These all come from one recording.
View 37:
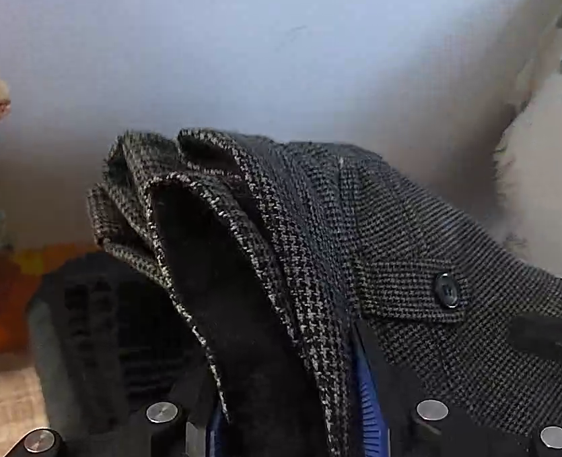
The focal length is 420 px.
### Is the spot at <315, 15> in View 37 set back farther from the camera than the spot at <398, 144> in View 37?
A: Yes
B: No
B

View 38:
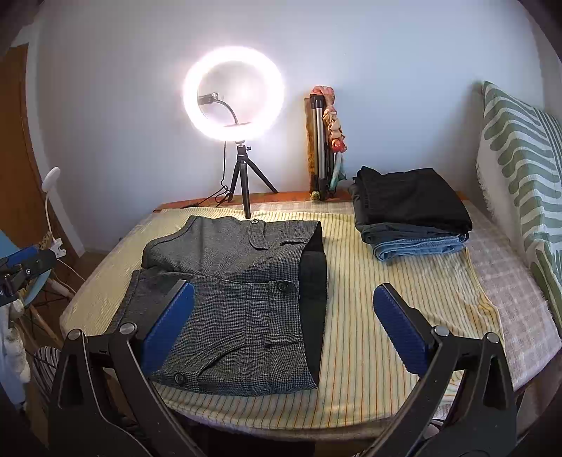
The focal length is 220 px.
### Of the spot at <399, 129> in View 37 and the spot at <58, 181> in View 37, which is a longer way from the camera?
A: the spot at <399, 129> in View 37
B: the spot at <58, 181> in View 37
A

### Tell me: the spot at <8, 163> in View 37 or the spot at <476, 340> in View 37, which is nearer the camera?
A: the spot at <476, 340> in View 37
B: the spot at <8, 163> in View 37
A

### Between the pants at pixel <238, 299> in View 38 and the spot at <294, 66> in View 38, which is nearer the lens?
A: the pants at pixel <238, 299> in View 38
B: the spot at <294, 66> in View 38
A

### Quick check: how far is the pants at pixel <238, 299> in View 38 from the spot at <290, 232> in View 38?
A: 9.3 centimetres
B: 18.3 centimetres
B

